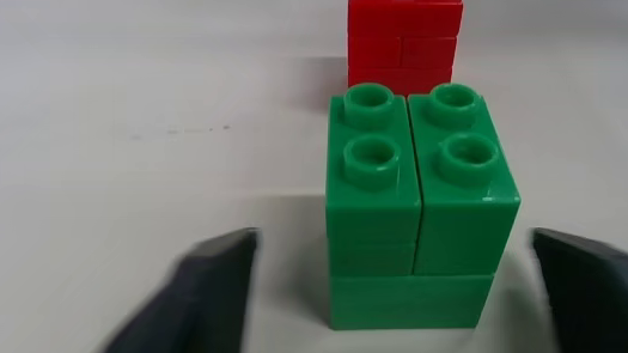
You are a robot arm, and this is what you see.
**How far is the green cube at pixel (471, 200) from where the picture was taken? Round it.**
Roughly 7 centimetres

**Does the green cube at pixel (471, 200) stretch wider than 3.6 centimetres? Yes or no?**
No

